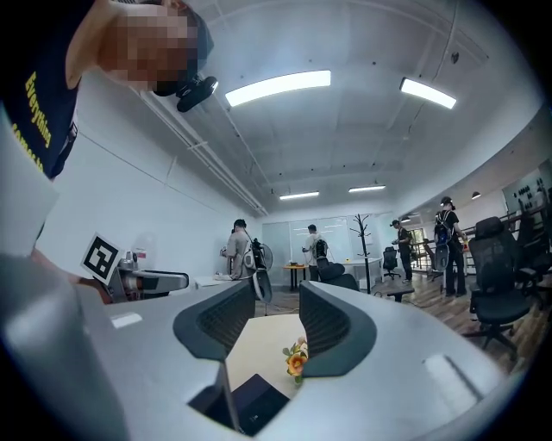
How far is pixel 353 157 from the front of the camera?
335.5 centimetres

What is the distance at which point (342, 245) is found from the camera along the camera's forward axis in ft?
14.031

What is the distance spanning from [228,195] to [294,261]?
308.9 cm

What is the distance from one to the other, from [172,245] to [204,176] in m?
1.634

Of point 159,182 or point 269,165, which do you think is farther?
point 269,165

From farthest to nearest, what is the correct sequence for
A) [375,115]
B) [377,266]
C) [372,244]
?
1. [372,244]
2. [377,266]
3. [375,115]

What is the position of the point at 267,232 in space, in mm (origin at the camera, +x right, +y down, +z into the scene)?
(-315, 513, 4988)

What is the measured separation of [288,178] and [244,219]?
1994 mm

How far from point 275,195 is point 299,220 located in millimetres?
1404

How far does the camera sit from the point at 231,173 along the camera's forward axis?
2.555m

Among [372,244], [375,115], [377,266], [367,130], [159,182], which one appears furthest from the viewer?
[372,244]

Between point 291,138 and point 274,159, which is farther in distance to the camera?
point 274,159

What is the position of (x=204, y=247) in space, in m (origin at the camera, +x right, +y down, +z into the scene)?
(-1.440, 0.585, 2.421)

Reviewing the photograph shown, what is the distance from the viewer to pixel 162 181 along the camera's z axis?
63.41 inches

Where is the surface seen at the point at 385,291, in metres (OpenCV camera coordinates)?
(2.634, 1.746, 2.328)

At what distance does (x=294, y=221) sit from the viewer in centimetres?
485.0

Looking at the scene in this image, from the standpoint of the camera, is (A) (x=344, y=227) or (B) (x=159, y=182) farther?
(A) (x=344, y=227)

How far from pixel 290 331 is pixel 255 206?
12.888ft

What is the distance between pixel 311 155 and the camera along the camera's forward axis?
11.159 feet

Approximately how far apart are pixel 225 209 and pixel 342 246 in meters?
4.008

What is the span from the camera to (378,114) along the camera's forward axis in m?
1.913

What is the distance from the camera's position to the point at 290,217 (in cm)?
492.7

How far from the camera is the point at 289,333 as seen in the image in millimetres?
541
